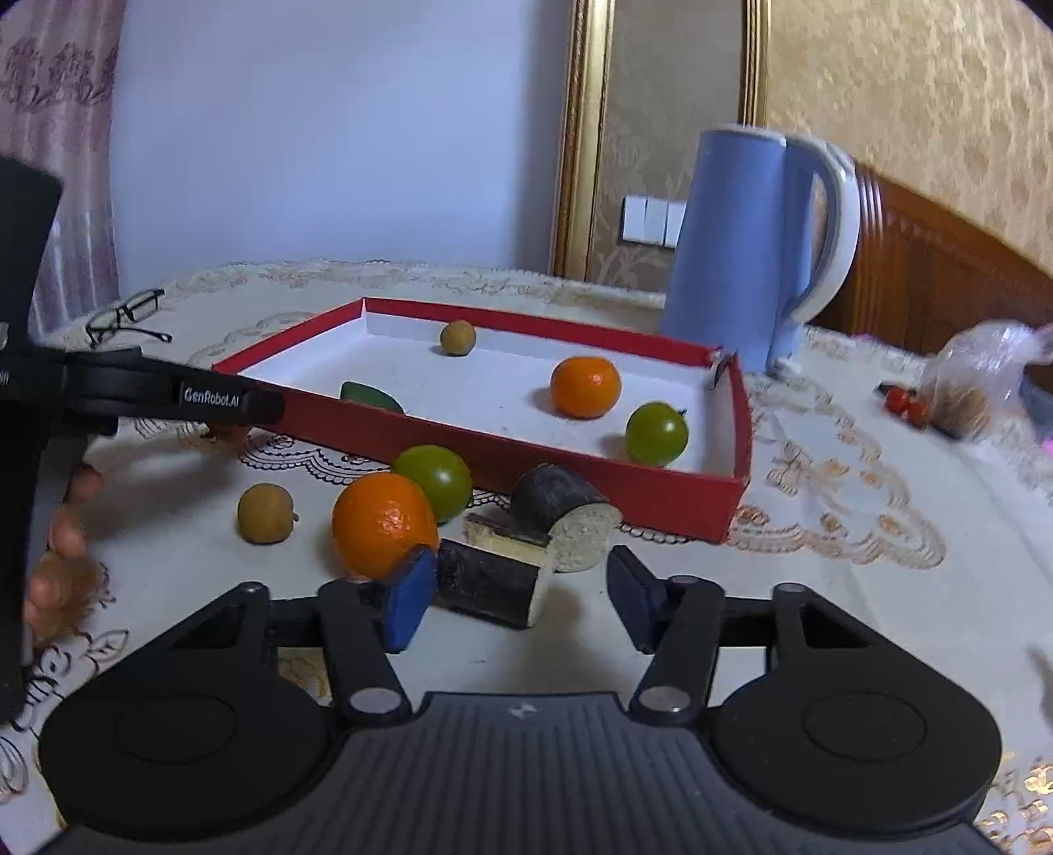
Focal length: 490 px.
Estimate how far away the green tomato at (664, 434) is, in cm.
26.4
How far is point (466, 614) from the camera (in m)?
0.169
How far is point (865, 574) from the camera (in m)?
0.192
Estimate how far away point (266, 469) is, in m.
0.239
